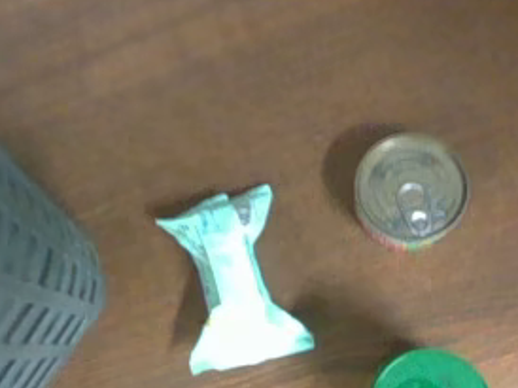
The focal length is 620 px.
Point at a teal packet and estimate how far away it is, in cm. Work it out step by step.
Pixel: (252, 334)
Opposite edges: (212, 198), (254, 363)
Size in the image = sqrt((254 - 212)^2 + (363 - 198)^2) = 170 px
True size: about 11.7 cm
Distance = focal length * true size / size in the image = 620 * 11.7 / 170 = 42.7 cm
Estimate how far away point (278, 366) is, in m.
0.429
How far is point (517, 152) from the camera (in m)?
0.444
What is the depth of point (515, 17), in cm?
46.9
